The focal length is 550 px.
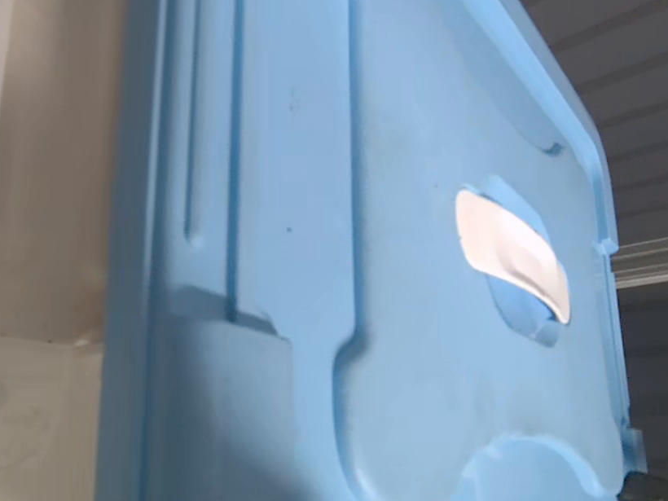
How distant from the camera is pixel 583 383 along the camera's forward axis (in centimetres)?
26.7

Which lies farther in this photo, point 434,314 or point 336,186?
point 434,314

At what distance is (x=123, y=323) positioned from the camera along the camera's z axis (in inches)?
3.08

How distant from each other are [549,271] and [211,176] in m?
0.18

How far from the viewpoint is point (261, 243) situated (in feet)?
0.34

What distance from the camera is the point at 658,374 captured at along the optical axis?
2.384 feet

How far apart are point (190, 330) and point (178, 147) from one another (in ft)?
0.10

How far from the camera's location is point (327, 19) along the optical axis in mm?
146

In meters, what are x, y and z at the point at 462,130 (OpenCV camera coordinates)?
(0.042, -0.038, 0.206)

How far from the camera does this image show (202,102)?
0.10 metres

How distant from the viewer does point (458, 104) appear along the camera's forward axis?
0.21 metres

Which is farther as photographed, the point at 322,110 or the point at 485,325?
the point at 485,325

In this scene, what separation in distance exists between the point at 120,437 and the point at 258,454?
0.075 ft

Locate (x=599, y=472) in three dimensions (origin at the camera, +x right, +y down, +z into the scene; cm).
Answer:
(11.4, 9.3, 26.2)

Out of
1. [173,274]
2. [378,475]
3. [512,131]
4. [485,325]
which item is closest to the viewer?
[173,274]

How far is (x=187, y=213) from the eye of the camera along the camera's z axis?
89 mm

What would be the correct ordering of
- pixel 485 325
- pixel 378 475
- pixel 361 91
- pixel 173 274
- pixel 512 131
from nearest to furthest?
pixel 173 274, pixel 378 475, pixel 361 91, pixel 485 325, pixel 512 131

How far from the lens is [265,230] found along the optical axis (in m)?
0.11

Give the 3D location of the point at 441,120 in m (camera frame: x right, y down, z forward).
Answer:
(0.032, -0.039, 0.193)

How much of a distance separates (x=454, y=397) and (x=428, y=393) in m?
0.01

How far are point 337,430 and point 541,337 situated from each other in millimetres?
142

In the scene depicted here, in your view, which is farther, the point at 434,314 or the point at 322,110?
the point at 434,314

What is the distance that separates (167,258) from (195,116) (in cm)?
2.7
